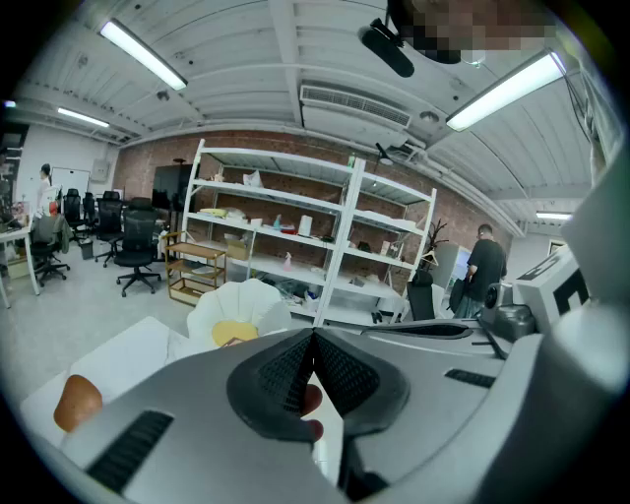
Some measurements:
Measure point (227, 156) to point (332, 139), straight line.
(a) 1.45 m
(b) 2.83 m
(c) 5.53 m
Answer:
a
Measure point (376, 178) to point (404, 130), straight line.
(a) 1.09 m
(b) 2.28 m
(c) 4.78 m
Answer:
a
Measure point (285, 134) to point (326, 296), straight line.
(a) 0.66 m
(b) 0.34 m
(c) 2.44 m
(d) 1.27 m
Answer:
c
